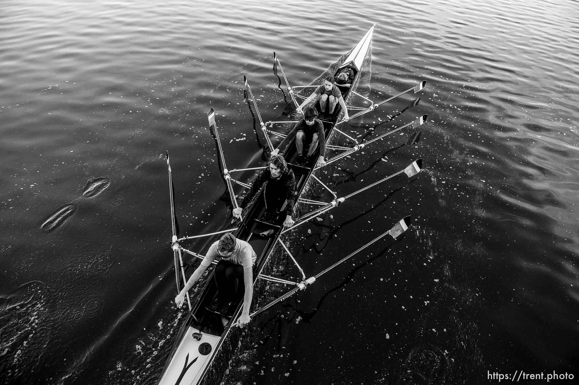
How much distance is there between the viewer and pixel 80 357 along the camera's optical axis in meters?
4.72

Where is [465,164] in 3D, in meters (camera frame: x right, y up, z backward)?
(5.96, 0.94, -9.51)

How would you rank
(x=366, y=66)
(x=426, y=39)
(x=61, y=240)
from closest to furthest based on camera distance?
(x=61, y=240), (x=366, y=66), (x=426, y=39)

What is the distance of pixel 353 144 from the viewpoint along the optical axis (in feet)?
33.3

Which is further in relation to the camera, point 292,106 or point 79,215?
point 292,106

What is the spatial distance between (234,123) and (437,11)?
2534cm

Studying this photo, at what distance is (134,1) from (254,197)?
82.9 ft

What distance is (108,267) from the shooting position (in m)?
6.02

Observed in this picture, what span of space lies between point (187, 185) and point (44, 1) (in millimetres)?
25245

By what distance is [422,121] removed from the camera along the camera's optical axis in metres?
9.81

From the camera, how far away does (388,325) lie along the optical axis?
5.52 metres

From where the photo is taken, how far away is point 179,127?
10.3 meters

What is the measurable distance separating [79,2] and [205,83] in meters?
17.5

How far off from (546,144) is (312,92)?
927 cm

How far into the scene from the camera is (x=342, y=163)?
9281 millimetres

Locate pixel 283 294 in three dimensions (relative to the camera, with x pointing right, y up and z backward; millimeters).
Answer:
(-112, -2044, -5594)

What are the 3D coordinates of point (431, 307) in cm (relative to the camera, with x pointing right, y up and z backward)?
(296, -240, -585)

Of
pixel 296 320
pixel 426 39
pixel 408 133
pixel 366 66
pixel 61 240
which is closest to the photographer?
pixel 296 320

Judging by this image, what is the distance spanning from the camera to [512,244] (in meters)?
7.17

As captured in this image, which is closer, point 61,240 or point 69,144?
point 61,240

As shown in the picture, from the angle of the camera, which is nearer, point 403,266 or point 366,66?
point 403,266

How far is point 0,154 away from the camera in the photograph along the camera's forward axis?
28.1 ft

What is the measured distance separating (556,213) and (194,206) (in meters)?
10.1
